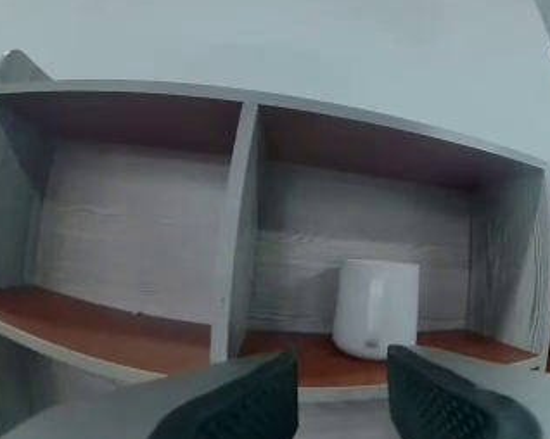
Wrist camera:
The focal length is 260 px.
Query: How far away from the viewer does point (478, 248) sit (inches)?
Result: 11.2 in
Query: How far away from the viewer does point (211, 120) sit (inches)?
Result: 9.2 in
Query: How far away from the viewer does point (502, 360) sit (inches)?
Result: 6.8 in
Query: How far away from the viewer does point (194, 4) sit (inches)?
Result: 14.9 in
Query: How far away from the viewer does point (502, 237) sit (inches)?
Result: 9.5 in
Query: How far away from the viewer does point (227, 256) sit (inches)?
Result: 7.2 in
